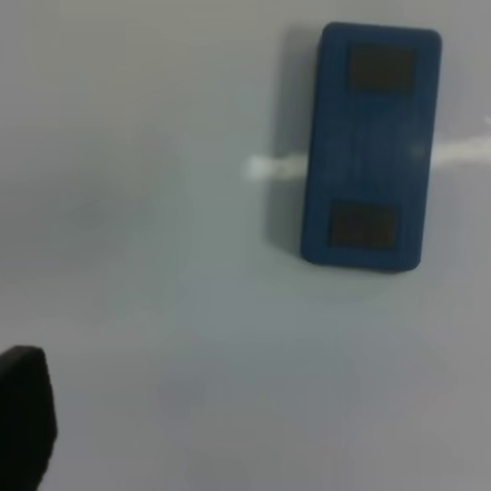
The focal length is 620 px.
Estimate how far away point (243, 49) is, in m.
0.299
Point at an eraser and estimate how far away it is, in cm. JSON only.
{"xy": [372, 146], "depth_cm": 27.9}
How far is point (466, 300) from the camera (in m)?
0.299
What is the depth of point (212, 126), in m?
0.305
